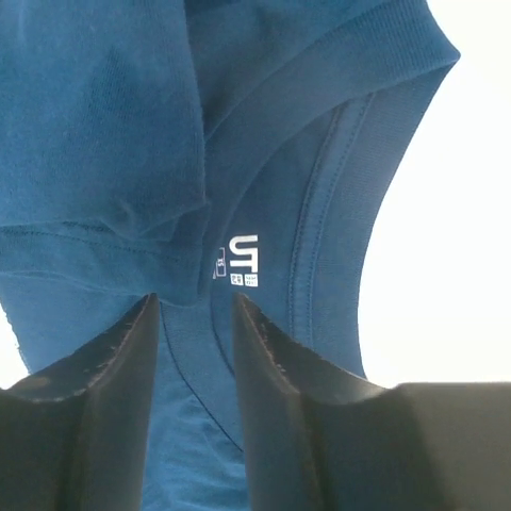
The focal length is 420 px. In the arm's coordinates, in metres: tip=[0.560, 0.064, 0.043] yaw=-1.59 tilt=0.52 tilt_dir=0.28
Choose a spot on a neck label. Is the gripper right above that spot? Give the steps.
Neck label: at (238, 263)
Where the gripper would land: (199, 288)
Gap right in the picture ≈ 0.016 m
Gap up in the picture ≈ 0.009 m
Picture right, in the arm's axes = (cos(yaw), sin(yaw)) = (cos(-1.59), sin(-1.59)) = (-0.019, -1.000)
Picture up, in the arm's axes = (-sin(yaw), cos(yaw)) = (1.000, -0.019)
Move = gap right · picture right + gap up · picture up = 0.016 · (-0.019, -1.000) + 0.009 · (1.000, -0.019) = (0.009, -0.016) m
New position = tip + move = (0.560, 0.064) + (0.009, -0.016) = (0.569, 0.048) m
Distance to move = √(0.009² + (-0.016)²) = 0.018 m
Lined up (within 0.02 m)? 0.018 < 0.02, so yes
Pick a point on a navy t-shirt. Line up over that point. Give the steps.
Navy t-shirt: at (67, 128)
Where the gripper would land: (199, 288)
Gap right in the picture ≈ -0.025 m
Gap up in the picture ≈ 0.065 m
Picture right, in the arm's axes = (cos(yaw), sin(yaw)) = (cos(-1.59), sin(-1.59)) = (-0.019, -1.000)
Picture up, in the arm's axes = (-sin(yaw), cos(yaw)) = (1.000, -0.019)
Move = gap right · picture right + gap up · picture up = -0.025 · (-0.019, -1.000) + 0.065 · (1.000, -0.019) = (0.065, 0.024) m
New position = tip + move = (0.560, 0.064) + (0.065, 0.024) = (0.625, 0.088) m
Distance to move = √(0.065² + 0.024²) = 0.069 m
Lined up before the move (within 0.02 m)? 0.069 ≥ 0.02, so no
